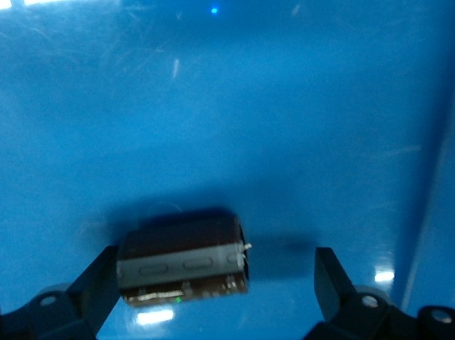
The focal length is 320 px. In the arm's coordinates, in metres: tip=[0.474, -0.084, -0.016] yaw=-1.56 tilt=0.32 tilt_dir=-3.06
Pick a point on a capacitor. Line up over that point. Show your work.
Capacitor: pixel (183, 260)
Where the gripper would land: (219, 265)
Error right in the image ≈ -0.011 m
Error up in the image ≈ 0.037 m
Image right, in the arm's axes = (cos(yaw), sin(yaw)) = (cos(-1.56), sin(-1.56)) = (0.011, -1.000)
Image up, in the arm's axes = (-sin(yaw), cos(yaw)) = (1.000, 0.011)
Move = error right × image right + error up × image up = -0.011 × (0.011, -1.000) + 0.037 × (1.000, 0.011) = (0.037, 0.011) m
New position = tip + move = (0.474, -0.084) + (0.037, 0.011) = (0.511, -0.073) m
Length of the move = √(0.037² + 0.011²) = 0.039 m
Lined up before moving (within 0.02 m)? 0.039 ≥ 0.02, so no
